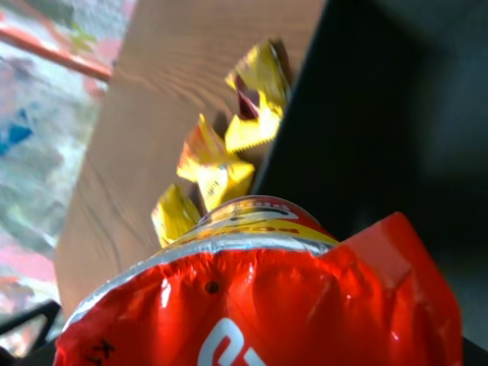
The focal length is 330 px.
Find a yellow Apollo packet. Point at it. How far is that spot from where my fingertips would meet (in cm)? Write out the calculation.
Where the fingertips would meet: pixel (252, 302), depth ≈ 9.5 cm
Yellow Apollo packet: pixel (176, 215), depth ≈ 31.2 cm
Forward = object depth - fingertip depth = 31.2 - 9.5 = 21.7 cm
Right of the fingertips ≈ -7.2 cm
Down from the fingertips ≈ -0.3 cm
Distance = √(forward² + right² + down²) = √(21.7² + (-7.2)² + (-0.3)²) = 22.9 cm
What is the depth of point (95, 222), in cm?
56.6
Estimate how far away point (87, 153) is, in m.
0.705
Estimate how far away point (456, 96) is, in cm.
16.3
